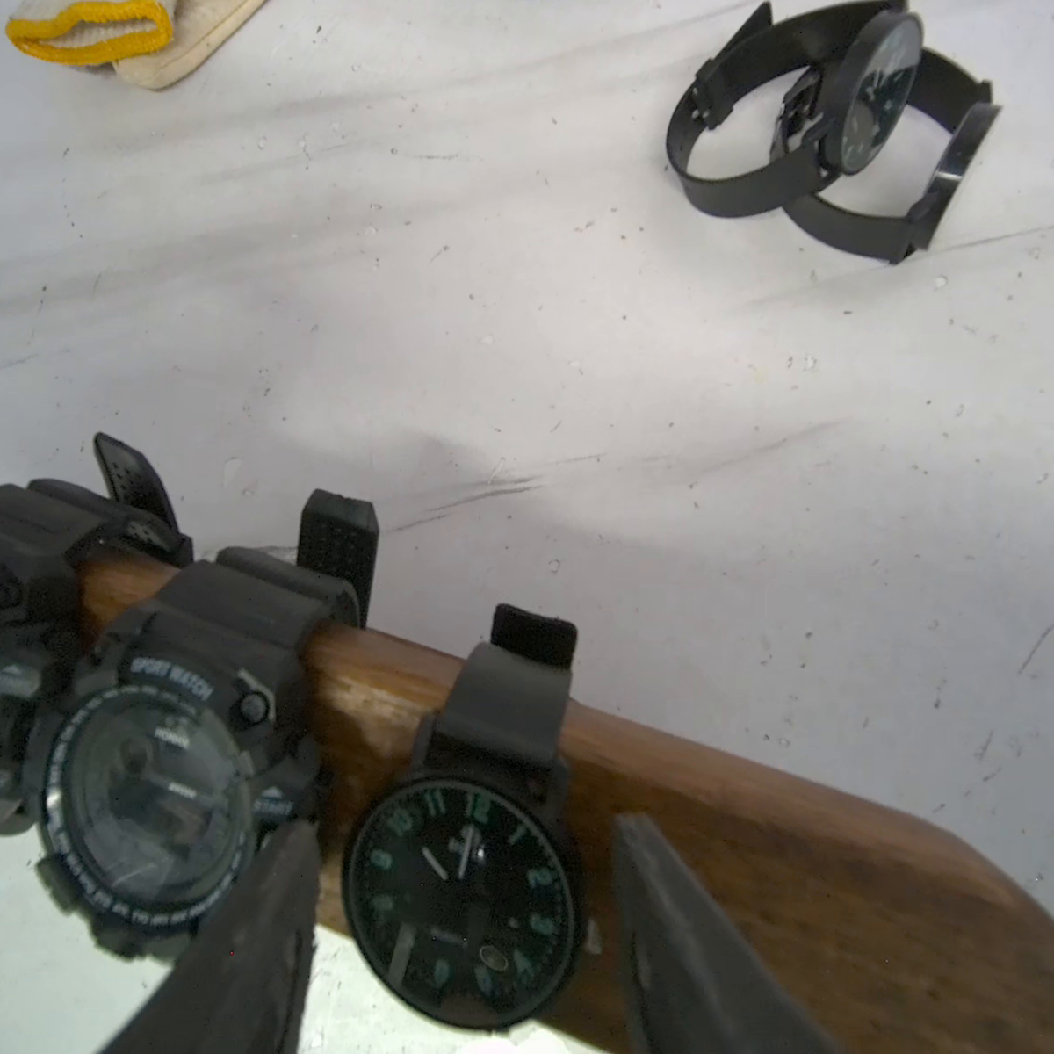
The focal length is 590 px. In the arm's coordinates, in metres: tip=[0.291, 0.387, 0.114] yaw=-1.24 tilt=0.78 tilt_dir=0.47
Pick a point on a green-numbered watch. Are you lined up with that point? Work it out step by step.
Green-numbered watch: pixel (466, 893)
Where the gripper would land, going straight down: (461, 852)
Gap right in the image ≈ 0.001 m
Gap up in the image ≈ -0.006 m
Image right, in the arm's axes = (cos(yaw), sin(yaw)) = (cos(-1.24), sin(-1.24)) = (0.325, -0.946)
Image up, in the arm's axes = (-sin(yaw), cos(yaw)) = (0.946, 0.325)
Move = gap right × image right + gap up × image up = 0.001 × (0.325, -0.946) + (-0.006) × (0.946, 0.325) = (-0.005, -0.003) m
Target = tip + move = (0.291, 0.387) + (-0.005, -0.003) = (0.286, 0.384) m
Distance to move = √((-0.005)² + (-0.003)²) = 0.006 m
Lined up (within 0.02 m)? 0.006 < 0.02, so yes
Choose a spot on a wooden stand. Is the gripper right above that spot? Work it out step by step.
Wooden stand: pixel (765, 849)
Where the gripper would land, going straight down: (461, 852)
Gap right in the image ≈ 0.049 m
Gap up in the image ≈ 0.001 m
Image right, in the arm's axes = (cos(yaw), sin(yaw)) = (cos(-1.24), sin(-1.24)) = (0.325, -0.946)
Image up, in the arm's axes = (-sin(yaw), cos(yaw)) = (0.946, 0.325)
Move = gap right × image right + gap up × image up = 0.049 × (0.325, -0.946) + 0.001 × (0.946, 0.325) = (0.017, -0.046) m
Target = tip + move = (0.291, 0.387) + (0.017, -0.046) = (0.308, 0.341) m
Distance to move = √(0.017² + (-0.046)²) = 0.049 m
Lined up (within 0.02 m)? 0.049 ≥ 0.02, so no
